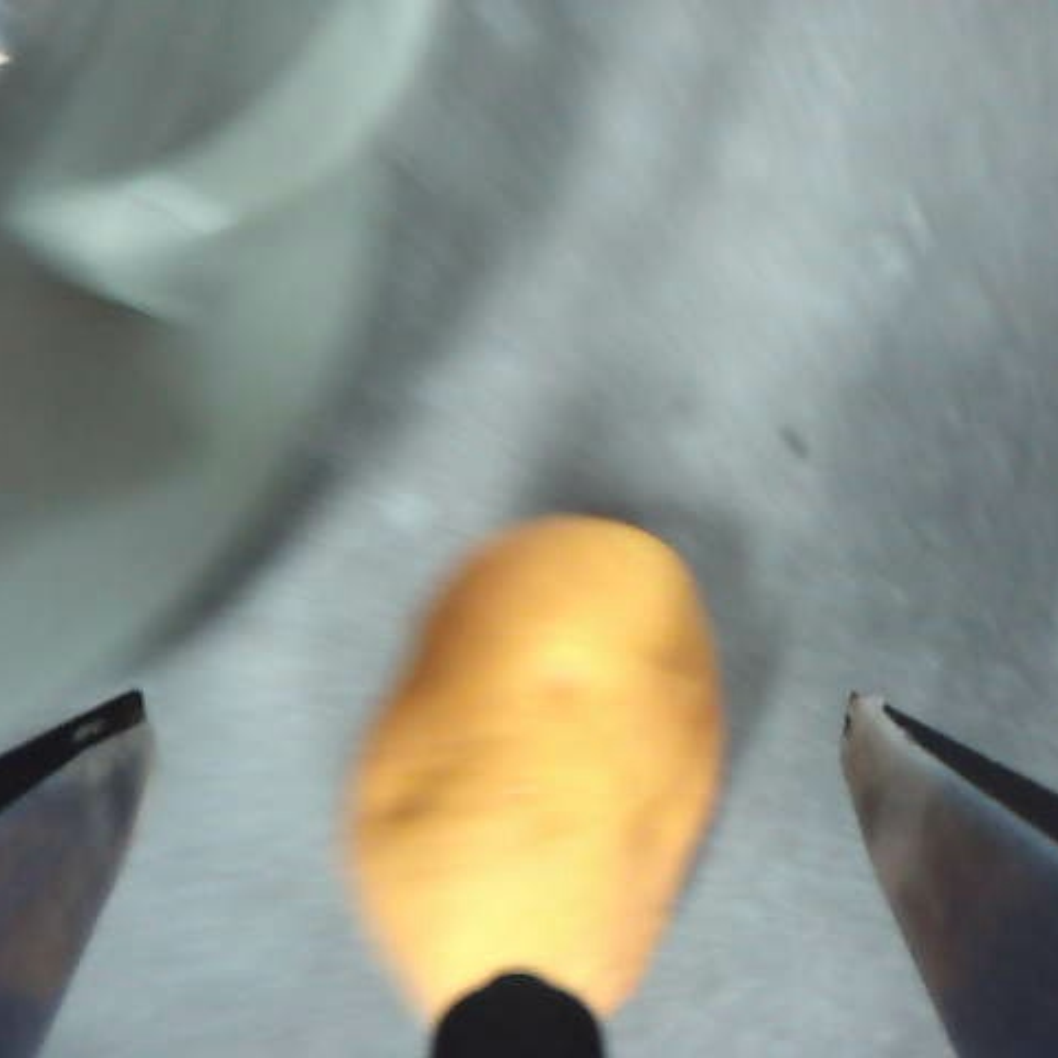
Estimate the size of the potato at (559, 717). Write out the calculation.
Physical size ≈ 8.6 cm
Edge pixels: (453, 1001), (630, 528)
Size in the image = √((630 - 453)² + (1001 - 528)²) = 505 px
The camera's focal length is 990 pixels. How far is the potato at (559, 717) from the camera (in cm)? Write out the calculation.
Depth = focal length × physical size / size in the image = 990 × 8.6 / 505 = 16.9 cm
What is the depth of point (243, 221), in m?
0.122
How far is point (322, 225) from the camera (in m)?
0.196
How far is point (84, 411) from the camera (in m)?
0.148
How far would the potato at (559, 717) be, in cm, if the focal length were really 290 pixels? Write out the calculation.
Depth = focal length × physical size / size in the image = 290 × 8.6 / 505 = 4.9 cm
